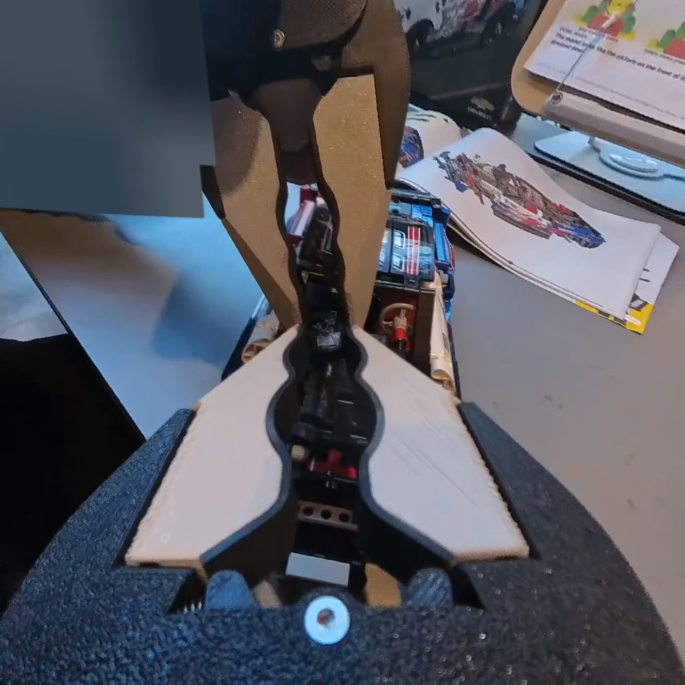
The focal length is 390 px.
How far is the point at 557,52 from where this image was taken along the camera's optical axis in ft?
1.614

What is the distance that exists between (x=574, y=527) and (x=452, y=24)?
75.9 centimetres

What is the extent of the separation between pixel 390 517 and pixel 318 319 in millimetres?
118

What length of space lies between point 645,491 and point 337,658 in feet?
0.801

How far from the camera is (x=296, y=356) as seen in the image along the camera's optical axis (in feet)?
0.392

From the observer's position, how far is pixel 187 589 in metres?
0.056

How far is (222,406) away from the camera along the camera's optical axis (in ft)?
0.307

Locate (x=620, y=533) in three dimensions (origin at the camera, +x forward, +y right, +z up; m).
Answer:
(0.199, 0.142, -0.099)

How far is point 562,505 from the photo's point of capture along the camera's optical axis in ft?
0.234

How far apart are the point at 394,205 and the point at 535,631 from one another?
11.79 inches

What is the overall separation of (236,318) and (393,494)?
0.221 meters

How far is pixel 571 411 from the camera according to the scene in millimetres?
252

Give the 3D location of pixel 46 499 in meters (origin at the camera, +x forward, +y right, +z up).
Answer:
(0.293, -0.234, -0.125)

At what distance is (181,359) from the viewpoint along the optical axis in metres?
0.240

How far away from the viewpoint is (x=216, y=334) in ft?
0.849

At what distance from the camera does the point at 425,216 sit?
0.309 m

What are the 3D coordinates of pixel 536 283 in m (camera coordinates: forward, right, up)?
(0.349, 0.167, 0.049)

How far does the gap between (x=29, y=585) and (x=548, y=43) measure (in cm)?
65.3
